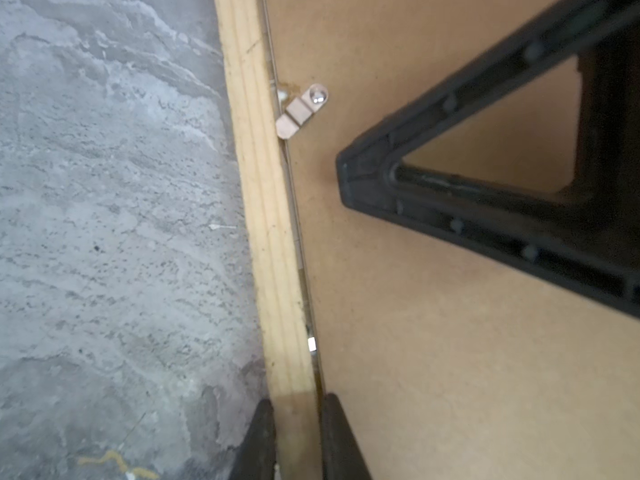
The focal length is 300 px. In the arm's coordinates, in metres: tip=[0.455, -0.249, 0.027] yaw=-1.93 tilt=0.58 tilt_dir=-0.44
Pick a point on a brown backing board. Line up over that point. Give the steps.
Brown backing board: at (511, 393)
Where the gripper would land: (295, 416)
Error right in the image: about 0.075 m
Error up in the image: about 0.002 m
Image right, in the arm's axes = (cos(yaw), sin(yaw)) = (cos(-1.93), sin(-1.93)) = (-0.352, -0.936)
Image up, in the arm's axes = (-sin(yaw), cos(yaw)) = (0.936, -0.352)
Move = error right * image right + error up * image up = 0.075 * (-0.352, -0.936) + 0.002 * (0.936, -0.352) = (-0.025, -0.071) m
Target = tip + move = (0.455, -0.249) + (-0.025, -0.071) = (0.430, -0.320) m
Distance to move = sqrt((-0.025)^2 + (-0.071)^2) = 0.075 m
Lined up before moving (within 0.02 m)? 0.075 >= 0.02, so no
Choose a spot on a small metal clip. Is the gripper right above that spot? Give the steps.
Small metal clip: at (311, 101)
Where the gripper would land: (295, 416)
Error right in the image: about 0.006 m
Error up in the image: about 0.097 m
Image right, in the arm's axes = (cos(yaw), sin(yaw)) = (cos(-1.93), sin(-1.93)) = (-0.352, -0.936)
Image up, in the arm's axes = (-sin(yaw), cos(yaw)) = (0.936, -0.352)
Move = error right * image right + error up * image up = 0.006 * (-0.352, -0.936) + 0.097 * (0.936, -0.352) = (0.089, -0.040) m
Target = tip + move = (0.455, -0.249) + (0.089, -0.040) = (0.544, -0.289) m
Distance to move = sqrt(0.089^2 + (-0.040)^2) = 0.098 m
Lined up (within 0.02 m)? 0.098 >= 0.02, so no
